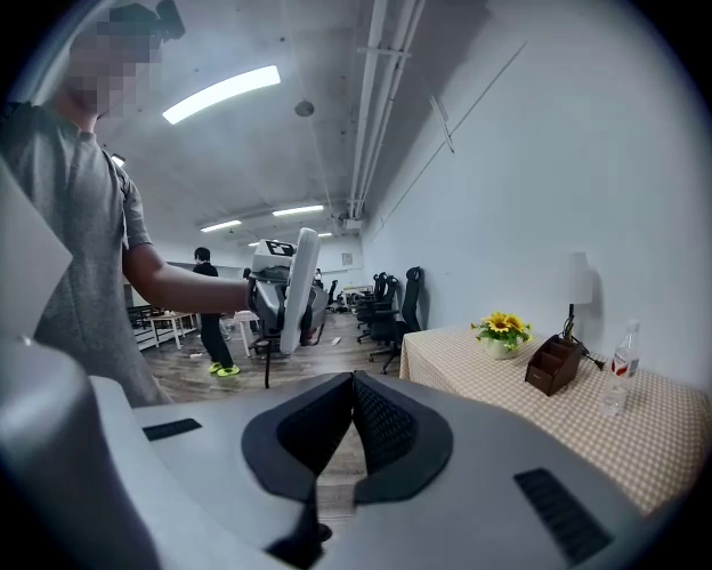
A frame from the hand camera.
depth order point (195, 334) vs point (462, 174) - farther ... Point (195, 334)
distance from camera to point (448, 179) ... 1.2 m
depth reading for point (418, 143) ... 1.5 m
point (386, 262) camera distance ... 3.4 m
camera depth of point (421, 346) ... 0.8 m
estimated depth of point (396, 237) ... 2.7 m
